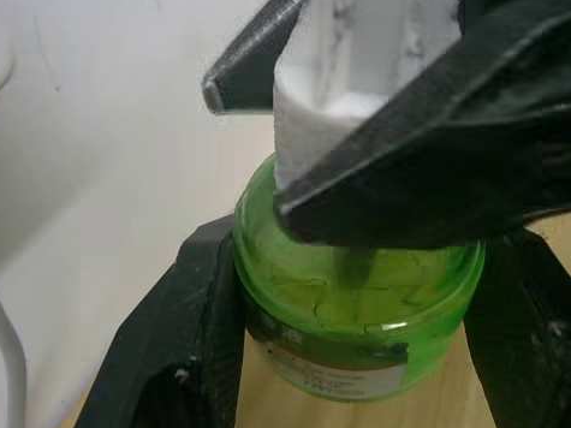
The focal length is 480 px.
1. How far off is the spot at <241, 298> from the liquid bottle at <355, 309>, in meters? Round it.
0.02
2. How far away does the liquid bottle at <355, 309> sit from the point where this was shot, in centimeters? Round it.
7
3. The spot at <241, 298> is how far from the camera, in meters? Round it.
0.08
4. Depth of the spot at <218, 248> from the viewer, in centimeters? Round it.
8
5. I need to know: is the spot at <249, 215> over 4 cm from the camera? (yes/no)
Yes.
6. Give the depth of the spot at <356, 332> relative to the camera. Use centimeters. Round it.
7
